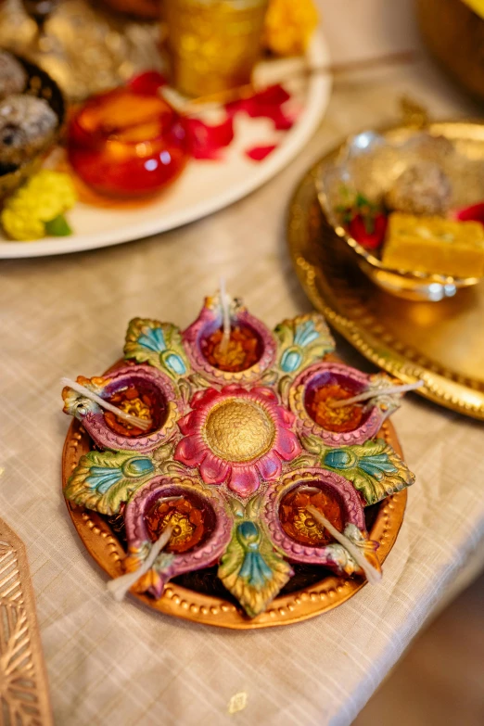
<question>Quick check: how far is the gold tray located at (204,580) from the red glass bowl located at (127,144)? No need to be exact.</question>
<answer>11 inches</answer>
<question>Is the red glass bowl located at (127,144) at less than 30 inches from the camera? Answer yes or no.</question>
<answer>yes</answer>
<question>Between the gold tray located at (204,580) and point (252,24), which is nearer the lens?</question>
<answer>the gold tray located at (204,580)</answer>
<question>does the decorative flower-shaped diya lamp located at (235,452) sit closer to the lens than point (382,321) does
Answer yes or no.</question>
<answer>yes</answer>
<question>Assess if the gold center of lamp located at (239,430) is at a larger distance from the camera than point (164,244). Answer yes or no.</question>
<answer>no</answer>
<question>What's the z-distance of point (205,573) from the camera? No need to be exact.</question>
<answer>17 inches</answer>
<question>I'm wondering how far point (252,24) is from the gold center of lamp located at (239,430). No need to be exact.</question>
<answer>13 inches</answer>
